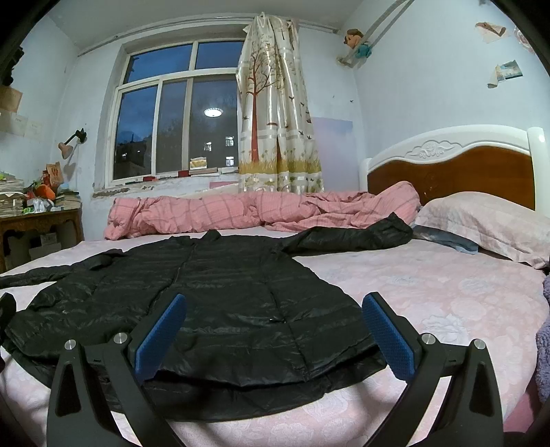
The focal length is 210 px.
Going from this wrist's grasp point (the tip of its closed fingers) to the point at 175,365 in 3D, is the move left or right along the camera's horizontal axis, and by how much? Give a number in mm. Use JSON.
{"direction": "left", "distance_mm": 80}

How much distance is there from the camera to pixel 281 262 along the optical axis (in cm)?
50.1

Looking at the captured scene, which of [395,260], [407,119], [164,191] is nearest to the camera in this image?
[395,260]

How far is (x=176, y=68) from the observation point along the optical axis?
1400mm

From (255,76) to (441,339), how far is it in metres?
1.724

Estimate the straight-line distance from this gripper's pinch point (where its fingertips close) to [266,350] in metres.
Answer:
0.082

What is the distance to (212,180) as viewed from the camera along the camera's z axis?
1.437m

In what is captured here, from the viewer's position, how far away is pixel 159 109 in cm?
141.2

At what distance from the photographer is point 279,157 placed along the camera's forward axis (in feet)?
4.444

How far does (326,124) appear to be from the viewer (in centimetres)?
155.4

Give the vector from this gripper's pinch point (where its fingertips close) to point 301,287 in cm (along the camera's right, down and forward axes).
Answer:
(4.2, 5.4, 20.4)

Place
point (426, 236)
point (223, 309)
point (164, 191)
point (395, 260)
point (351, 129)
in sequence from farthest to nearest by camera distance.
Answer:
point (351, 129) > point (164, 191) > point (426, 236) > point (395, 260) > point (223, 309)

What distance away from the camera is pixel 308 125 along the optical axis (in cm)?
144.6

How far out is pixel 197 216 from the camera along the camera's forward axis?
1.107 metres

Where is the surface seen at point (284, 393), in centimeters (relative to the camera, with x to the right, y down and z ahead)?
(0.8, 12.3, 12.7)

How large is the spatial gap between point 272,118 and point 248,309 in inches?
52.82

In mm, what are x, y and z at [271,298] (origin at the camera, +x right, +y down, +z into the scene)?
(-5, 96, 296)

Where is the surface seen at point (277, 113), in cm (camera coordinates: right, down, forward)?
(1.7, -81.9, 129.8)

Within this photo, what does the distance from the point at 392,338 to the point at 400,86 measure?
1.687 m

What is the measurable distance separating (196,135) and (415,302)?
177.2 centimetres

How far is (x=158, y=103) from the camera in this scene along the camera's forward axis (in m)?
1.397

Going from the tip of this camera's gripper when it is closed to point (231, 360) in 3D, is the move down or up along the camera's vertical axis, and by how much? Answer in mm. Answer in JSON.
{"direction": "down", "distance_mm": 72}

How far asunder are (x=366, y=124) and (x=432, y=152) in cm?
81.2

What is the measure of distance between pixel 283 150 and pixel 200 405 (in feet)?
4.627

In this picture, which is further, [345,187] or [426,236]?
[345,187]

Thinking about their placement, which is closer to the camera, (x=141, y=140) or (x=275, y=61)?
(x=275, y=61)

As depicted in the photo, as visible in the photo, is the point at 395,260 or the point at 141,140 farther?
the point at 141,140
